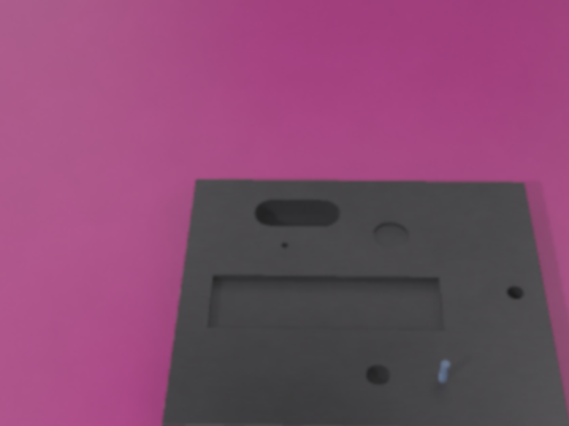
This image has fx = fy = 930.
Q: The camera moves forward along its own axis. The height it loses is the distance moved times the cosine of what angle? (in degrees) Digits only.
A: 44
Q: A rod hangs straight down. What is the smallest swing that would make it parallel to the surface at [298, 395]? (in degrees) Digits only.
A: 90
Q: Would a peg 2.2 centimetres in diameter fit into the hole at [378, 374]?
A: no
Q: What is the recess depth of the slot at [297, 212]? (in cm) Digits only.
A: 1.3
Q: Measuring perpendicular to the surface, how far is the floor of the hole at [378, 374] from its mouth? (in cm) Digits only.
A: 0.7
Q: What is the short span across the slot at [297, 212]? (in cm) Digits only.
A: 2.4
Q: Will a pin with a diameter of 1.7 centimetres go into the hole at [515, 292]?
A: no
